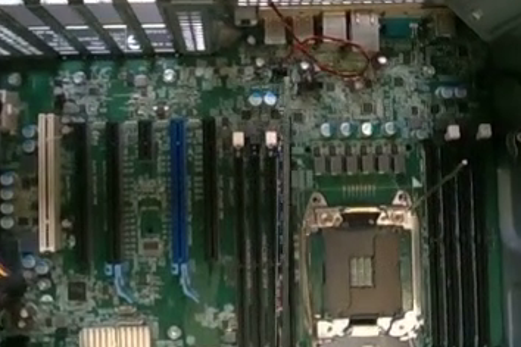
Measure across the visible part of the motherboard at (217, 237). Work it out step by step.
Real span ≈ 30.8 cm
Edge pixels: (19, 249), (495, 221)
Span in the image = √((495 - 19)² + (249 - 221)²) = 477 px
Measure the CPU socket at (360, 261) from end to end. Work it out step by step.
Real span ≈ 8.7 cm
Edge pixels: (359, 207), (362, 345)
Span in the image = √((362 - 359)² + (345 - 207)²) = 138 px
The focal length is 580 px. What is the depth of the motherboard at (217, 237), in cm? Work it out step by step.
Depth = focal length × real span / span in the image = 580 × 30.8 / 477 = 37.5 cm
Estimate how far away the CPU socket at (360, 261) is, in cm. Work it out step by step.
Depth = focal length × real span / span in the image = 580 × 8.7 / 138 = 36.6 cm
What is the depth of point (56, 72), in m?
0.38
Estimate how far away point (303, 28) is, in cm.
36.7
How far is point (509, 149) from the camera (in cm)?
36.5
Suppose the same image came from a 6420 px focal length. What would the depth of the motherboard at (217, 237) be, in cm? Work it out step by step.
Depth = focal length × real span / span in the image = 6420 × 30.8 / 477 = 414.5 cm
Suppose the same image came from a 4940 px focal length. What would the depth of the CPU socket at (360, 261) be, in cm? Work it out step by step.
Depth = focal length × real span / span in the image = 4940 × 8.7 / 138 = 311.4 cm
